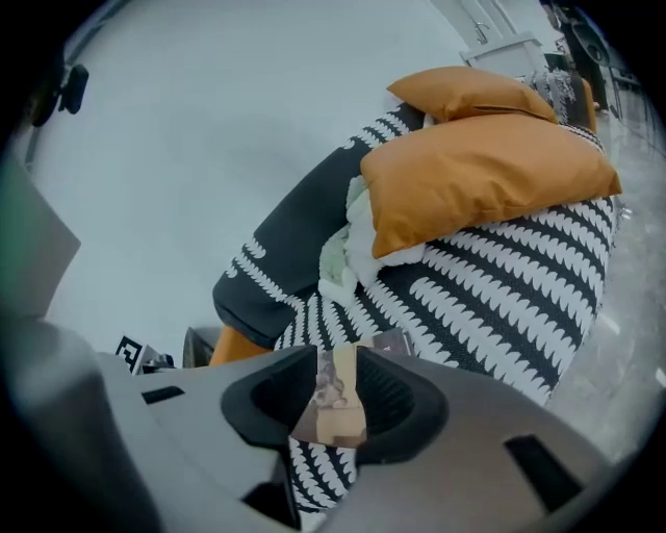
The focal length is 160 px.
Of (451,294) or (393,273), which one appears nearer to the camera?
(451,294)

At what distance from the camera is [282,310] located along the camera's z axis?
1.862 ft

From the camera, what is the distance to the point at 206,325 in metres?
0.633

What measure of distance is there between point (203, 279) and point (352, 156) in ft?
2.480

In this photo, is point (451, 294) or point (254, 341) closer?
point (451, 294)

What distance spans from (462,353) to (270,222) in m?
0.595

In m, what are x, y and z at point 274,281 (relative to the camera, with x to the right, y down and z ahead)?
(-0.225, 0.046, 0.531)

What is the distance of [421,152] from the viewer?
0.625 feet

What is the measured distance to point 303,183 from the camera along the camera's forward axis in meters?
0.498

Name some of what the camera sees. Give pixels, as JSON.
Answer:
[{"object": "book", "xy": [334, 417]}]

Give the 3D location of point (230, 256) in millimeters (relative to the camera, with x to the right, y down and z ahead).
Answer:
(-423, -48, 549)

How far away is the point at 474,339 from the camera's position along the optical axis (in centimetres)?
17.0

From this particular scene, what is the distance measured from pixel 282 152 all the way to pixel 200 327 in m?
0.888

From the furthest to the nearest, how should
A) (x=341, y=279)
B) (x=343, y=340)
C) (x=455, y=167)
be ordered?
1. (x=341, y=279)
2. (x=343, y=340)
3. (x=455, y=167)

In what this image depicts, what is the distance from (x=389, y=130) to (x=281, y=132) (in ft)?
1.264

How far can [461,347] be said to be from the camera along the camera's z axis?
0.577 feet

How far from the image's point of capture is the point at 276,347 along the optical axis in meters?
0.540

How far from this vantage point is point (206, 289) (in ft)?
1.867
